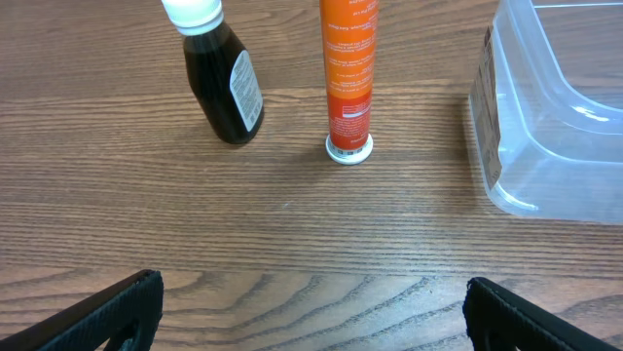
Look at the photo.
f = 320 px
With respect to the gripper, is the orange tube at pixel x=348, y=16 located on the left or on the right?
right

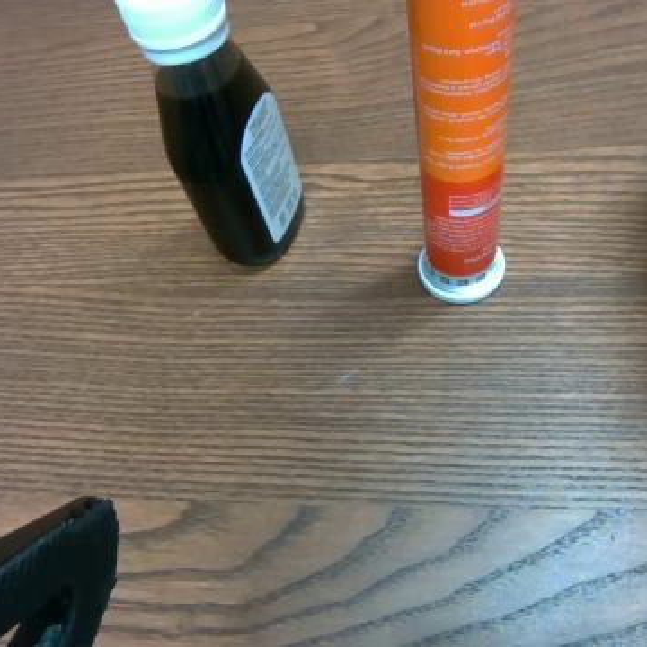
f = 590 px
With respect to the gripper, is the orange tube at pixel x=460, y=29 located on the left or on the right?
right

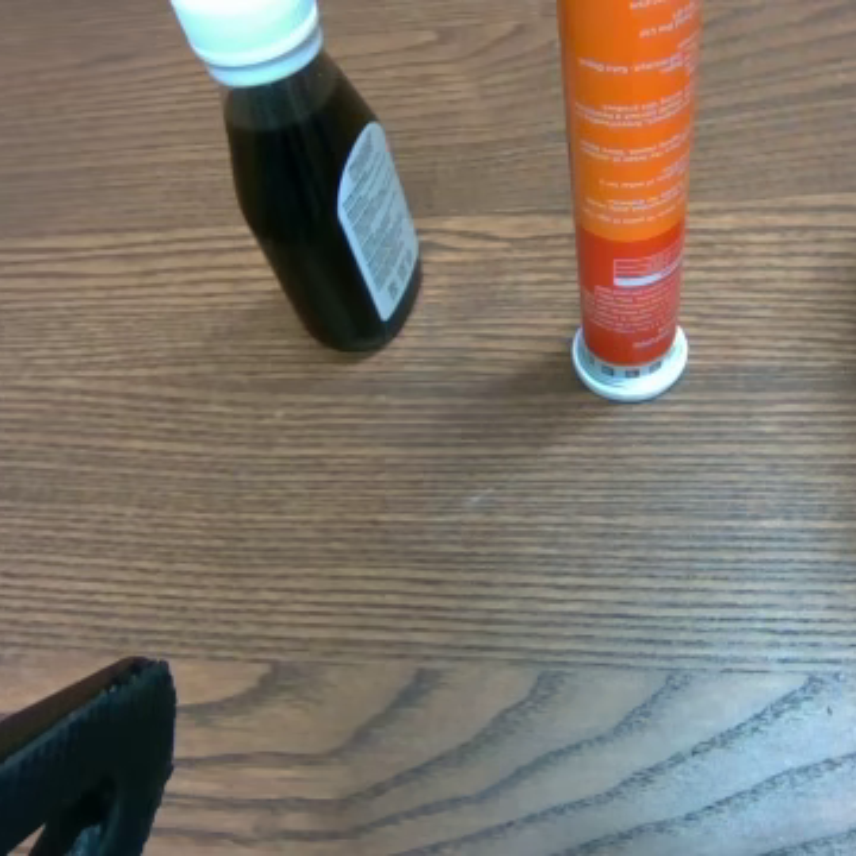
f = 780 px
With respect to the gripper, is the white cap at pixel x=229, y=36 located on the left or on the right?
left

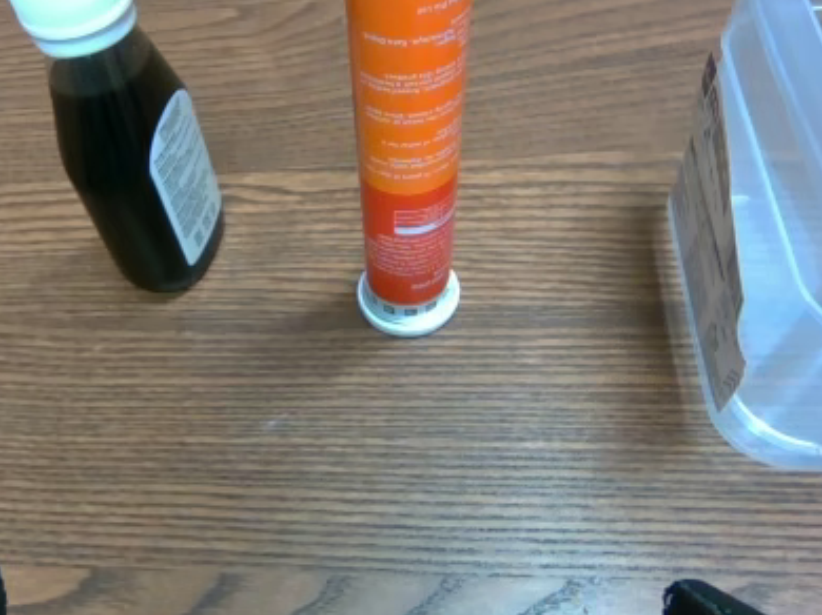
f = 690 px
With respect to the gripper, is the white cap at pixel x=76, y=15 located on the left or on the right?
left

